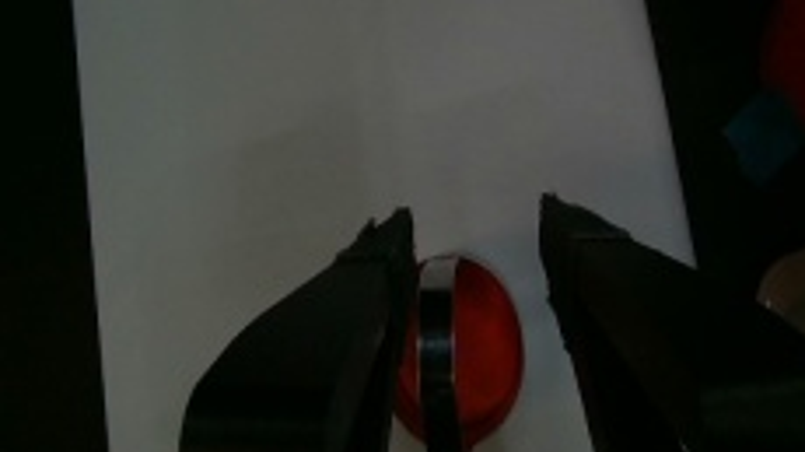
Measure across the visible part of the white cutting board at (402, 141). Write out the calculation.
Physical size ≈ 26.5 cm
Edge pixels: (87, 167), (663, 120)
Size in pixels = √((663 − 87)² + (167 − 120)²) = 578 px
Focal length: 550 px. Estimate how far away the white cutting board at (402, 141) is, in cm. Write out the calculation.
Distance from the camera = focal length × physical size ÷ size in pixels = 550 × 26.5 ÷ 578 = 25.2 cm
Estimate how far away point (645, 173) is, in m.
0.228
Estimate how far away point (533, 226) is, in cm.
23.2
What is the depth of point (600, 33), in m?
0.235
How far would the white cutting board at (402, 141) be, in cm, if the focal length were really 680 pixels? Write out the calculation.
Distance from the camera = focal length × physical size ÷ size in pixels = 680 × 26.5 ÷ 578 = 31.2 cm
